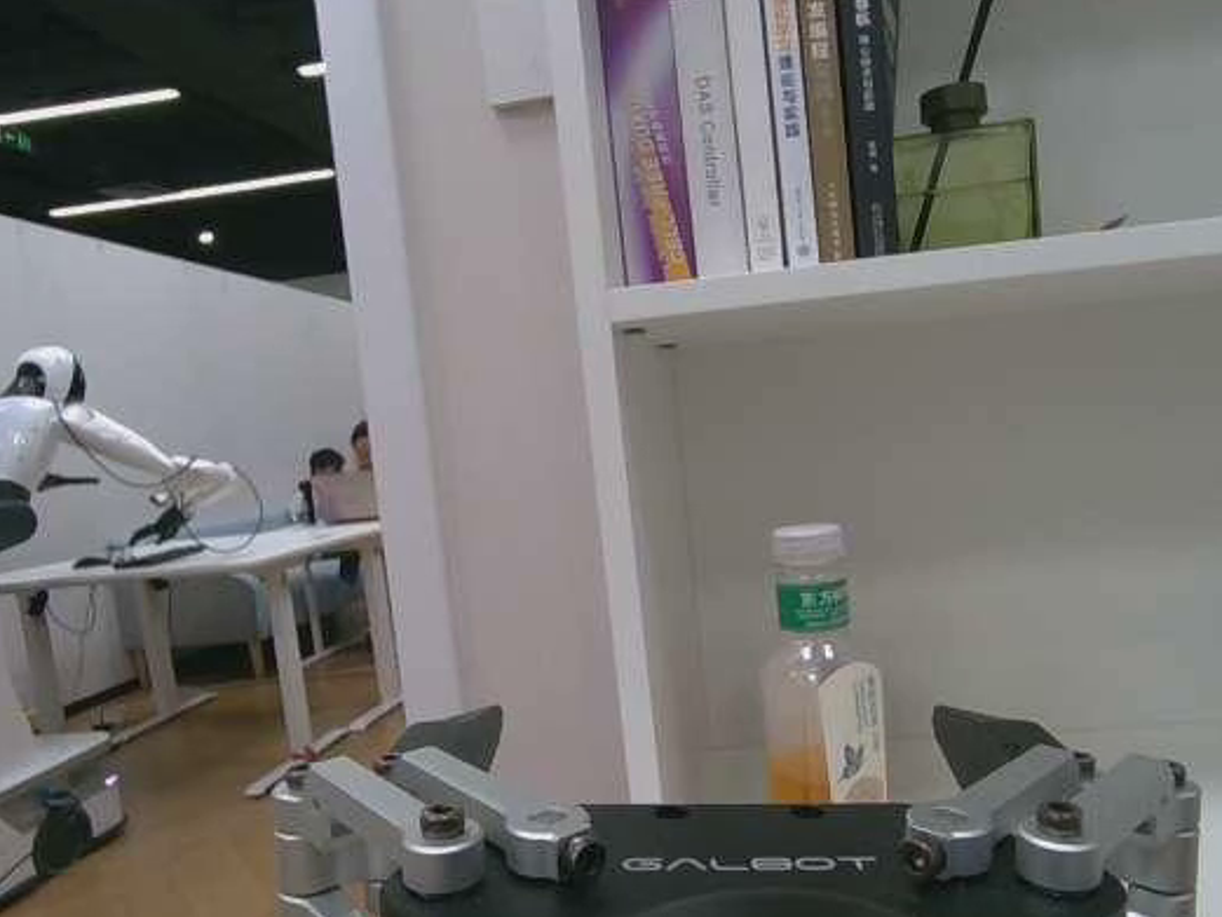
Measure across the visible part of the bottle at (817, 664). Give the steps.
Real span ≈ 5.9 cm
Endpoints: (765, 667), (871, 661)
Apparent span = √((871 - 765)² + (667 - 661)²) = 106 px
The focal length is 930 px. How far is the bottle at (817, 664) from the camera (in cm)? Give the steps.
Depth = focal length · real span / apparent span = 930 · 5.9 / 106 = 51.8 cm
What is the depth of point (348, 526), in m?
4.055
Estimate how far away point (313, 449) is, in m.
5.815
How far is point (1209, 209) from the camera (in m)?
0.668
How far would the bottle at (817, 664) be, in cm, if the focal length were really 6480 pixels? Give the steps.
Depth = focal length · real span / apparent span = 6480 · 5.9 / 106 = 360.7 cm
